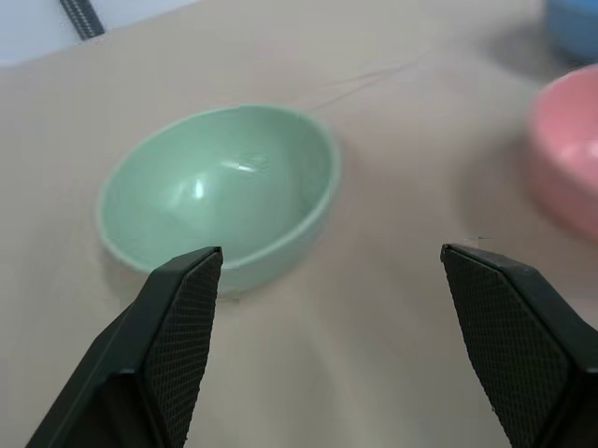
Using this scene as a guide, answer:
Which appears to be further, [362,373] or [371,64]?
[371,64]

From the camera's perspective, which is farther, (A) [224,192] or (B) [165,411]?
(A) [224,192]

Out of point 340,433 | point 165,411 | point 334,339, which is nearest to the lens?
point 165,411

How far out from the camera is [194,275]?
80mm

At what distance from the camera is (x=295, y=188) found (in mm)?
255

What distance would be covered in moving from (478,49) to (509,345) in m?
0.395

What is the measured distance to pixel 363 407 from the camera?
171 mm

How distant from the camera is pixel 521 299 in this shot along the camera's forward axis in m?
0.068

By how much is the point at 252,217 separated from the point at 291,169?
0.044 meters

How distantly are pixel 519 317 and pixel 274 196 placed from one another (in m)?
0.212

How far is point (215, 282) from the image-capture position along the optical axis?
0.319ft

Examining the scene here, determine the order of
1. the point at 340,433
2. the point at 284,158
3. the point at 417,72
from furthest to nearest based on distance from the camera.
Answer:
the point at 417,72
the point at 284,158
the point at 340,433

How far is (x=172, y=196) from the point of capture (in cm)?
26.8

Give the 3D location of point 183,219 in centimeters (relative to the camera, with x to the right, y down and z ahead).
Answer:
(-8.4, -0.5, 26.6)

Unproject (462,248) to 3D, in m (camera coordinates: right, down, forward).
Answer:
(0.042, 0.006, 0.095)

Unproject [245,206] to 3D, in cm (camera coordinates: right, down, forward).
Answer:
(-4.0, -1.5, 27.1)

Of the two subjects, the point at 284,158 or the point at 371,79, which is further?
the point at 371,79

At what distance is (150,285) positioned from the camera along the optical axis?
0.241 ft

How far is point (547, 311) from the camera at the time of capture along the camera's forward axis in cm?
6.4

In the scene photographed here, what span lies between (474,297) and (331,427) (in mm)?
116

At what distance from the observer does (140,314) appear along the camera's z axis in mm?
65

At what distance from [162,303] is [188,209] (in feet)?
0.695
